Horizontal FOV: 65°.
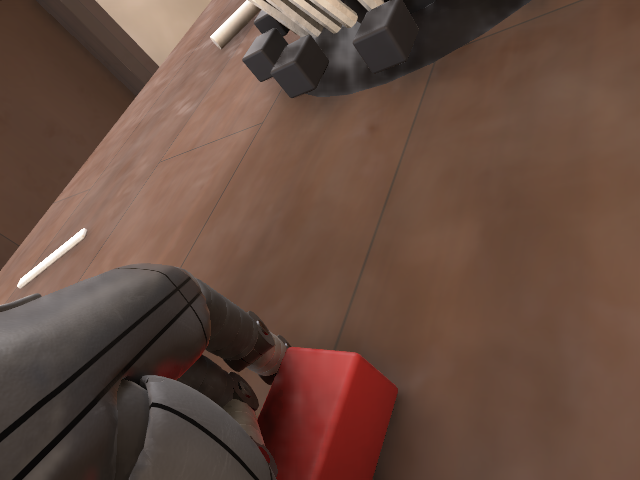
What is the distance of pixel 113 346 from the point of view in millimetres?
75

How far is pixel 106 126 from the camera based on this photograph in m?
1.336

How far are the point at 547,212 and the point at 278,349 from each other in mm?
98

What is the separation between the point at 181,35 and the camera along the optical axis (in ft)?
6.870

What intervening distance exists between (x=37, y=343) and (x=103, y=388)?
0.010 meters

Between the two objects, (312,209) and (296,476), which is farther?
(312,209)

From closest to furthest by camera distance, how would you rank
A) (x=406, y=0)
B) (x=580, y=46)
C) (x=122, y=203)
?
1. (x=580, y=46)
2. (x=406, y=0)
3. (x=122, y=203)

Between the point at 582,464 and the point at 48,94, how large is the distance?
139.4 cm

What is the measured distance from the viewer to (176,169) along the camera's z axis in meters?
0.415

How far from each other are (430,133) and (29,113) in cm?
124.3

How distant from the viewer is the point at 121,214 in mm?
429

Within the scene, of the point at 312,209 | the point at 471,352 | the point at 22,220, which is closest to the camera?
the point at 471,352

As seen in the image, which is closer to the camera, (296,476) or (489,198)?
(296,476)

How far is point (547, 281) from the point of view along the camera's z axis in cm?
14.9

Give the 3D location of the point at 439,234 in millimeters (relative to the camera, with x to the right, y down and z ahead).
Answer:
(45, -2, 188)

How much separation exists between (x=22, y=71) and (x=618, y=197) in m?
1.367

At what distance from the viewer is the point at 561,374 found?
13.0cm

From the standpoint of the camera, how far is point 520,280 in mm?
155

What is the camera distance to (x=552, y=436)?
0.123m

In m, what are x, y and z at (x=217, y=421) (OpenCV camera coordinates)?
(-0.016, 0.028, 0.077)

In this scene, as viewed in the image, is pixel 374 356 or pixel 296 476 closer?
pixel 296 476

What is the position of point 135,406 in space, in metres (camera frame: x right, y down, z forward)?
(-0.026, 0.024, 0.072)

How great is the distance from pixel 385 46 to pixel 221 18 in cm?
51.6
